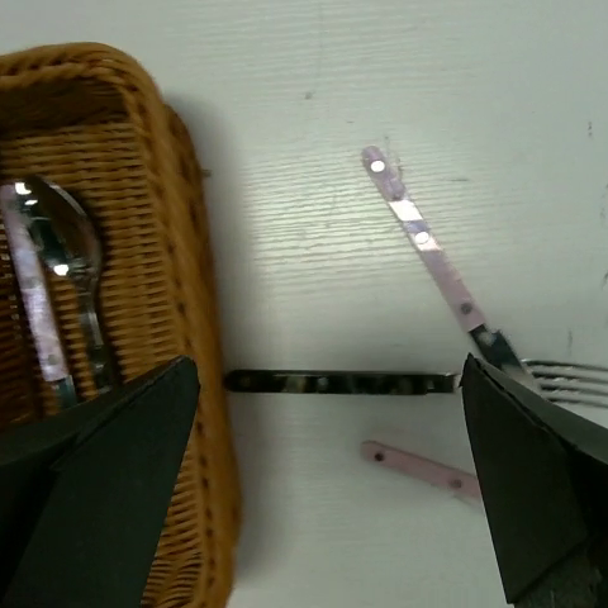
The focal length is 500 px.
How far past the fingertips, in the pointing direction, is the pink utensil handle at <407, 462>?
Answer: 3.2 centimetres ahead.
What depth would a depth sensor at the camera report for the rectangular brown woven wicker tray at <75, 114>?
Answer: Its depth is about 26.7 centimetres.
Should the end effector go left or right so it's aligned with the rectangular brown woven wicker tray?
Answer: From what I can see, left.
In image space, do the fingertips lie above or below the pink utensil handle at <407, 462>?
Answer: The fingertips appear above the pink utensil handle at <407, 462> in the photo.
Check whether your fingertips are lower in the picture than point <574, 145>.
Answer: Yes.
